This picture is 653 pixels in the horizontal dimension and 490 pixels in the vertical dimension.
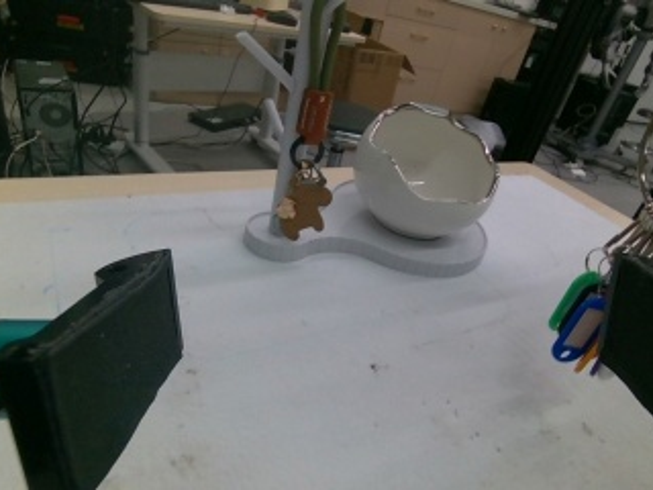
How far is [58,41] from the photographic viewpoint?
228.2cm

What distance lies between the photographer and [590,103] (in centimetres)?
337.5

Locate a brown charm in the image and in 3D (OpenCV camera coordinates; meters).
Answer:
[305, 209], at (-0.017, -0.028, 0.354)

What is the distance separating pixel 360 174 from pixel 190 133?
6.473 feet

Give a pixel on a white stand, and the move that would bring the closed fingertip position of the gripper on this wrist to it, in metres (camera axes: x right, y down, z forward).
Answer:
[362, 239], offset (0.018, -0.012, 0.285)

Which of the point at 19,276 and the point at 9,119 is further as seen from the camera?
the point at 9,119

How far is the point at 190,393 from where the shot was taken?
0.825ft

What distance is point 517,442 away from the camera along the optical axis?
265 millimetres

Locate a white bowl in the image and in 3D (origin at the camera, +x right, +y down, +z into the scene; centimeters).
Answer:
(429, 172), at (11.0, -7.7, 46.7)

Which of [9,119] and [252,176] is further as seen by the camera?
[9,119]

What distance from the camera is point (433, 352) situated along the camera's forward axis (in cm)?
31.6

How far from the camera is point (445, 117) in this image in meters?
0.428

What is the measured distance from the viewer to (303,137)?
32.3 cm

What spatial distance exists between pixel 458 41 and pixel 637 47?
1.262 metres

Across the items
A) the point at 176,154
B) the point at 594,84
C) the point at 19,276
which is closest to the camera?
the point at 19,276

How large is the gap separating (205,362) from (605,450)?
0.257 m

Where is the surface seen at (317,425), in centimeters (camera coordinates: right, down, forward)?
(-0.5, 10.2, 24.9)

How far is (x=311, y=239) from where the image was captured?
0.383 m

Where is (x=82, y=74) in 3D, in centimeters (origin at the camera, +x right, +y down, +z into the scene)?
(-129.2, -90.5, 239.1)
